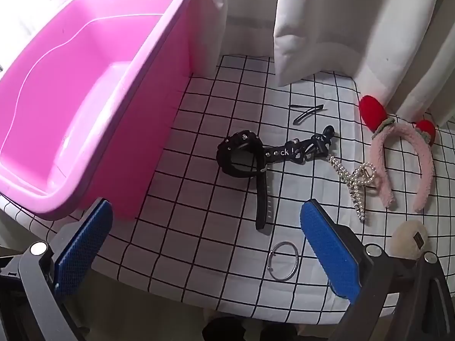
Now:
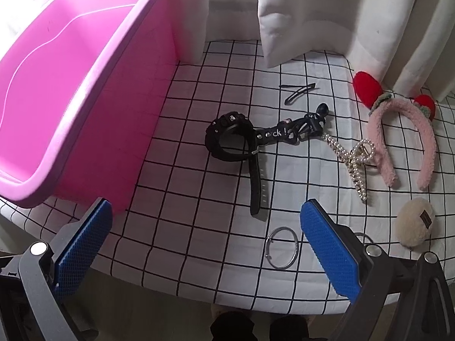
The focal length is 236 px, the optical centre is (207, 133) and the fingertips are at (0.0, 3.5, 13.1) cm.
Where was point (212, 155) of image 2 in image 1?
[222, 170]
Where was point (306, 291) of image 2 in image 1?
[303, 302]
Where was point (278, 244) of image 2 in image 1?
[280, 257]
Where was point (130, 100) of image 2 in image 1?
[148, 115]
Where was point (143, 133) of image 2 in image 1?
[155, 144]
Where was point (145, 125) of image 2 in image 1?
[158, 136]
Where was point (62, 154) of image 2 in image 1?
[89, 172]
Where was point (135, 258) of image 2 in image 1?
[143, 265]
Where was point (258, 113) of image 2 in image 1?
[267, 131]
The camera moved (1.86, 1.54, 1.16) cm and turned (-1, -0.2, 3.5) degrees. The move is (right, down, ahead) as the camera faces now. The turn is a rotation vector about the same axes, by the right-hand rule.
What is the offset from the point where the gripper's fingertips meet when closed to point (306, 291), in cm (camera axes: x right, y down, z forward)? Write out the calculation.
In image 1: (303, 302)
Lens distortion: too large to triangulate
Depth ≈ 22.4 cm
Right of the camera ≈ 12.2 cm
Down from the camera ≈ 19.4 cm
Offset = (right, down, depth) − fingertips = (12.2, 19.4, 22.4) − (0.0, 3.5, 13.1) = (12.2, 15.9, 9.3) cm
If I closed now, would that point be between the fingertips? no
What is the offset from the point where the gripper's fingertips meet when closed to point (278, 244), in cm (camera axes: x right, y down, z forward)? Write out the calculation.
In image 1: (280, 257)
Lens distortion: too large to triangulate
Depth ≈ 26.1 cm
Right of the camera ≈ 8.9 cm
Down from the camera ≈ 13.8 cm
Offset = (right, down, depth) − fingertips = (8.9, 13.8, 26.1) − (0.0, 3.5, 13.1) = (8.9, 10.3, 13.0) cm
If I closed now, would that point be between the fingertips? no
